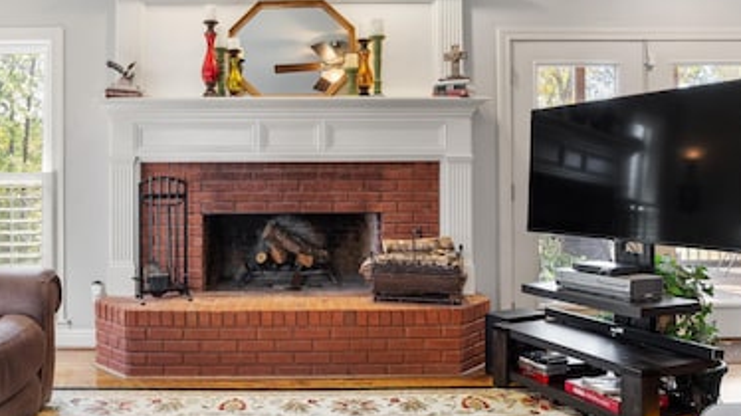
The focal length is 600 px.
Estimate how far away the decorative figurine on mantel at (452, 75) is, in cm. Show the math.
Edges: (453, 44), (452, 97)
Real size ≈ 32.2 cm
Size in pixels = √((453 - 452)² + (97 - 44)²) = 53 px
Distance from the camera = focal length · real size / size in pixels = 600 · 32.2 / 53 = 364.5 cm
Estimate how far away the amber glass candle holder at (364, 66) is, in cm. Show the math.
Edges: (365, 38), (364, 96)
Real size ≈ 36.4 cm
Size in pixels = √((365 - 364)² + (96 - 38)²) = 58 px
Distance from the camera = focal length · real size / size in pixels = 600 · 36.4 / 58 = 376.6 cm
